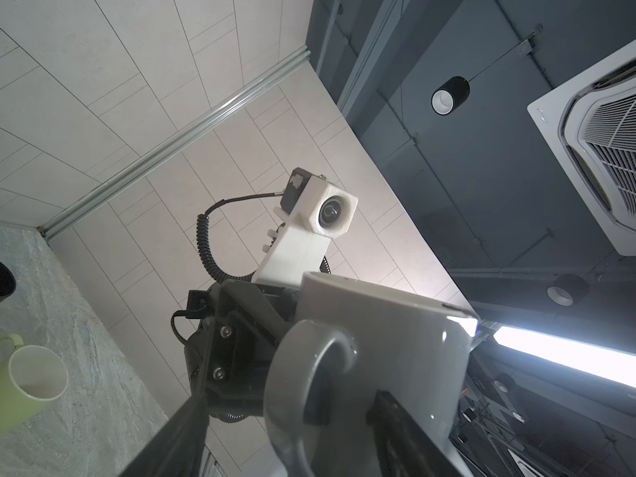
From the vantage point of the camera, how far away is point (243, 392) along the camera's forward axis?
0.14 meters

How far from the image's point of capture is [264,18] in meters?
0.68

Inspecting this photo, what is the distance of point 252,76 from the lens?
820mm

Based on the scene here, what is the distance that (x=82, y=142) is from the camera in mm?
577

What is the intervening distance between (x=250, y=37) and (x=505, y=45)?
7.285 feet

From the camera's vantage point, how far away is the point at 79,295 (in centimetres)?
63.9

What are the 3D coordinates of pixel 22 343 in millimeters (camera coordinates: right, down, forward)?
(-433, 142, 333)

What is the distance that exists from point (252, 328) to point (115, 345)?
29.95 inches

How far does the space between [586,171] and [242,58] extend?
168.9cm

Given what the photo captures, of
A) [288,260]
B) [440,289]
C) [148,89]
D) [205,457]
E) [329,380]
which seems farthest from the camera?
[440,289]

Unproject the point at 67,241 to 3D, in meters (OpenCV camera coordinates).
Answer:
(-0.748, 0.007, 0.714)

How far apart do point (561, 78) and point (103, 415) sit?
2827mm

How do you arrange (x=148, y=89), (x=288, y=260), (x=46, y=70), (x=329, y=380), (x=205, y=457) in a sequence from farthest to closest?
(x=205, y=457)
(x=148, y=89)
(x=46, y=70)
(x=288, y=260)
(x=329, y=380)

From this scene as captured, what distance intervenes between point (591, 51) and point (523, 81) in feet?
1.19

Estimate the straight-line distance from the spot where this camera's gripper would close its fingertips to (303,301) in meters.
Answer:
0.04

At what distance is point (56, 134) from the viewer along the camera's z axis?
517 mm

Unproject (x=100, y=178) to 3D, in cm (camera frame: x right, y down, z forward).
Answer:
(-62.5, -16.1, 70.5)

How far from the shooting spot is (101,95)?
52.4cm

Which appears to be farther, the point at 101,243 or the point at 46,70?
the point at 101,243

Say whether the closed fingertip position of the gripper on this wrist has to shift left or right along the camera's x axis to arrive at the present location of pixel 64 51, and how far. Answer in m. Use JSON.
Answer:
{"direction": "left", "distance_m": 0.417}

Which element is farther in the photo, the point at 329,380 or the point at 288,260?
the point at 288,260

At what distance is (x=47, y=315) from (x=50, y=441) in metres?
0.26

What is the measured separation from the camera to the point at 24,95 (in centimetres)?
42.4

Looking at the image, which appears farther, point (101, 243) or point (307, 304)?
point (101, 243)

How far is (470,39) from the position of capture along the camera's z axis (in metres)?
2.29

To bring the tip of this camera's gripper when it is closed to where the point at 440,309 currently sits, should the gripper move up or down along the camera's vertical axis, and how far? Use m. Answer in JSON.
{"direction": "up", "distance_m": 0.032}

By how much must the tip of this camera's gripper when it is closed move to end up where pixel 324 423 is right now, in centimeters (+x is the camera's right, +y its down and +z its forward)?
(1.4, 0.8, 0.5)
